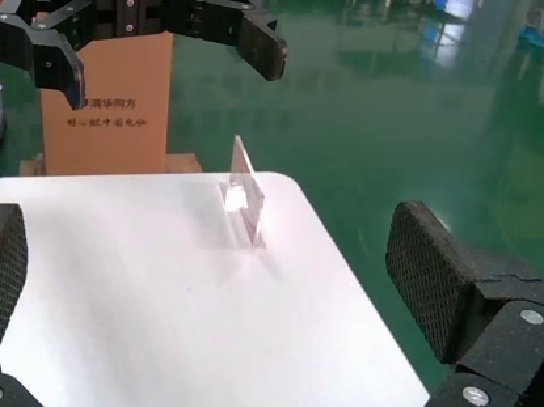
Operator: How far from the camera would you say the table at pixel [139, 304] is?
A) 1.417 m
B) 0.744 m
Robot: B) 0.744 m
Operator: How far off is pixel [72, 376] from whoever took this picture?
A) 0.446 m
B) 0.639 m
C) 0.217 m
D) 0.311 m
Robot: B) 0.639 m
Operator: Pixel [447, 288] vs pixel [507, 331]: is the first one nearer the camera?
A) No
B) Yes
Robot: A) No
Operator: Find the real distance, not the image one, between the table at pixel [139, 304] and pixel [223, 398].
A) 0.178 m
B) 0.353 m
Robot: A) 0.178 m
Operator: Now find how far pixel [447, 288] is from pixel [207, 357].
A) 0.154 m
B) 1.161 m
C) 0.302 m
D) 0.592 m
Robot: D) 0.592 m
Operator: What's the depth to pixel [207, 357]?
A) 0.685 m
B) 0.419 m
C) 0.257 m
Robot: A) 0.685 m
